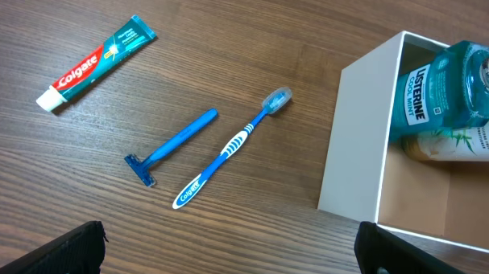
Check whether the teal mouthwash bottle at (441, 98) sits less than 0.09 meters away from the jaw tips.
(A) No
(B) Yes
(A)
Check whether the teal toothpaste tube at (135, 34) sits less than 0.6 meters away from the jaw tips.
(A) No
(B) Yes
(B)
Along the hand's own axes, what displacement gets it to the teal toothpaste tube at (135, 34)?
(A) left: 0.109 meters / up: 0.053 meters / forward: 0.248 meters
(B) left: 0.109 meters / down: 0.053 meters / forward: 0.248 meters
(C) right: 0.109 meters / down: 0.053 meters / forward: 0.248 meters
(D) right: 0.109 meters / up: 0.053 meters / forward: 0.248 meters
(A)
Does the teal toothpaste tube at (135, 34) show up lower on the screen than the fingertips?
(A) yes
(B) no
(B)
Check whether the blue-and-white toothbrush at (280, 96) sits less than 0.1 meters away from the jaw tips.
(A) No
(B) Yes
(A)
